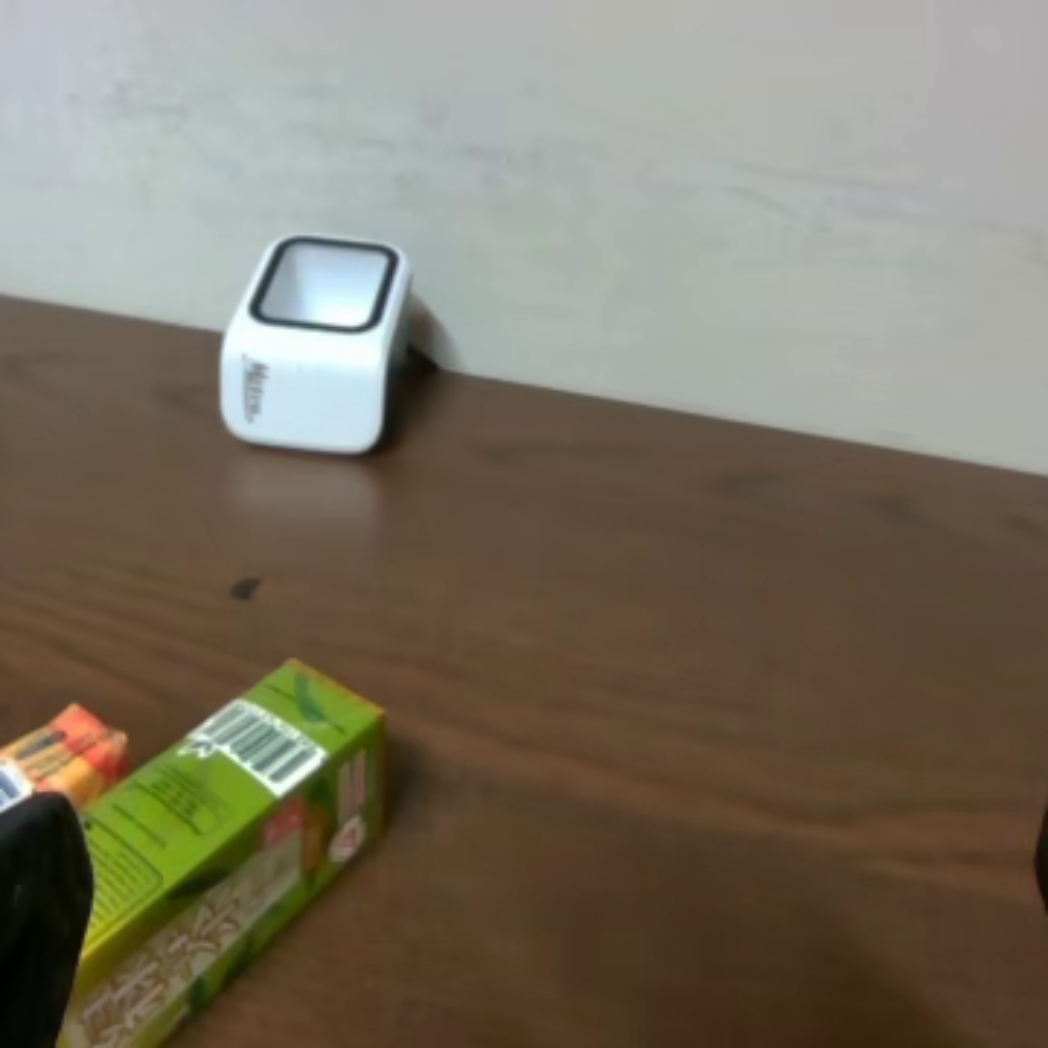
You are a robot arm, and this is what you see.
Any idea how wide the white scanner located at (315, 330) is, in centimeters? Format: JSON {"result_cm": 8.8}
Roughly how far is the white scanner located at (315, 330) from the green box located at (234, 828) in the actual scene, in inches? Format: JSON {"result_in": 12.4}
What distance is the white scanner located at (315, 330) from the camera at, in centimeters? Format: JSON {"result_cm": 48.4}
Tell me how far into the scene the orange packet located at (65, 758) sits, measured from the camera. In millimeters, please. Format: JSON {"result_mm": 241}
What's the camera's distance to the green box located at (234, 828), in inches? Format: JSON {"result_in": 8.7}
